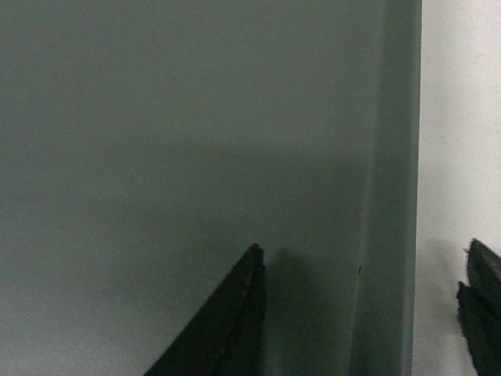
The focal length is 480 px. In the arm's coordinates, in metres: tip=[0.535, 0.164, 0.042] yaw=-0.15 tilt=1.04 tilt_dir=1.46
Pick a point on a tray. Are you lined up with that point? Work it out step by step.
Tray: at (143, 71)
Going straight down, the gripper lands at: (357, 261)
Gap right in the image ≈ -0.057 m
Gap up in the image ≈ 0.052 m
Image right, in the arm's axes = (cos(yaw), sin(yaw)) = (cos(-0.15), sin(-0.15)) = (0.989, -0.149)
Image up, in the arm's axes = (-sin(yaw), cos(yaw)) = (0.149, 0.989)
Move = gap right × image right + gap up × image up = -0.057 × (0.989, -0.149) + 0.052 × (0.149, 0.989) = (-0.049, 0.060) m
New position = tip + move = (0.535, 0.164) + (-0.049, 0.060) = (0.486, 0.224) m
Distance to move = √((-0.049)² + 0.060²) = 0.077 m
Lined up (within 0.02 m)? 0.077 ≥ 0.02, so no
